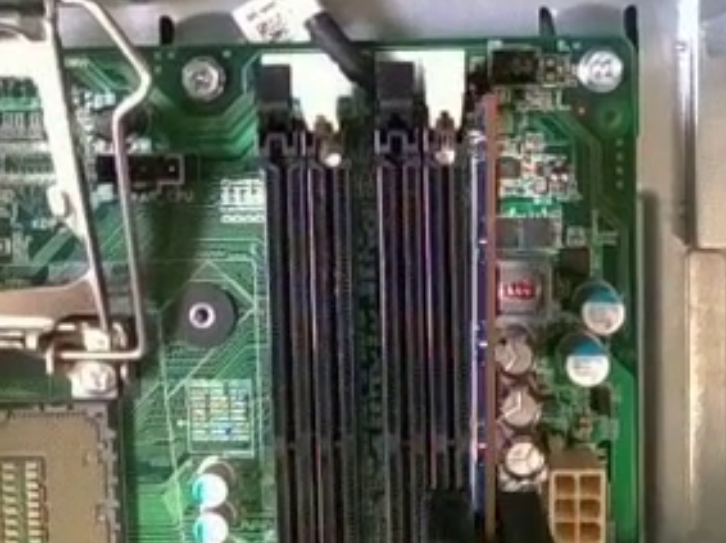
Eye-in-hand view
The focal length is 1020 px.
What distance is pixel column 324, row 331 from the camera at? 0.184 meters
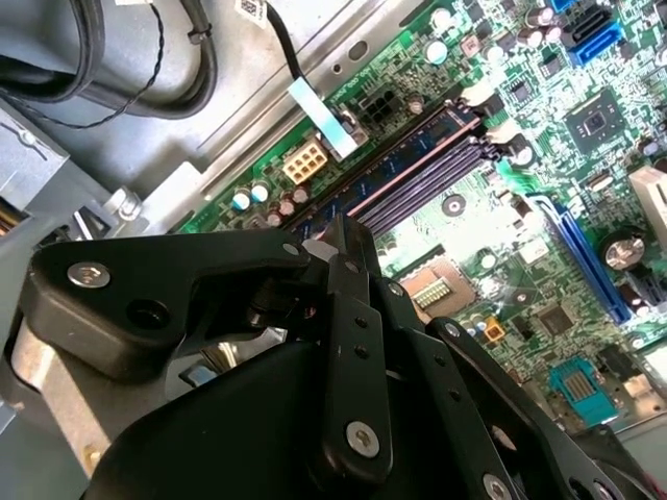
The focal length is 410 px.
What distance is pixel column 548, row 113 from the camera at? 0.184 meters
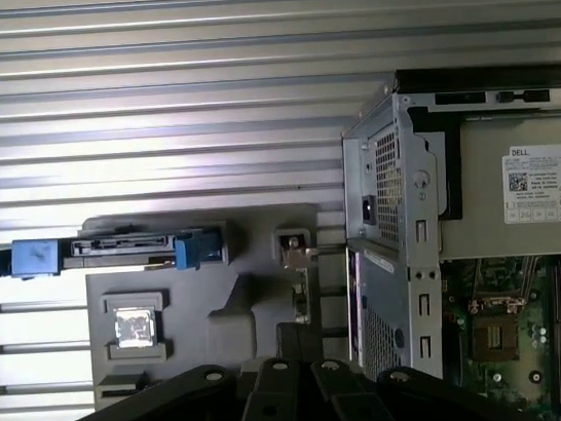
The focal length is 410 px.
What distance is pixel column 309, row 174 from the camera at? 0.379 meters
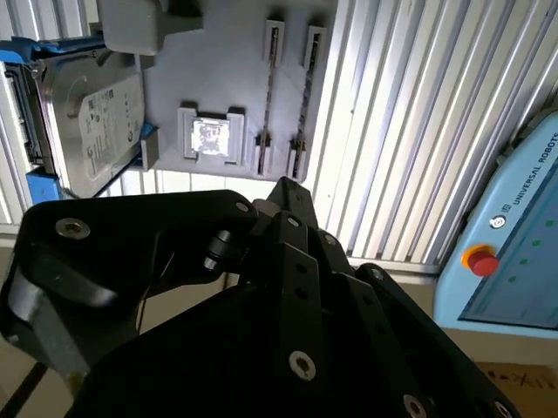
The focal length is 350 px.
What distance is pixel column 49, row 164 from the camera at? 0.212 meters
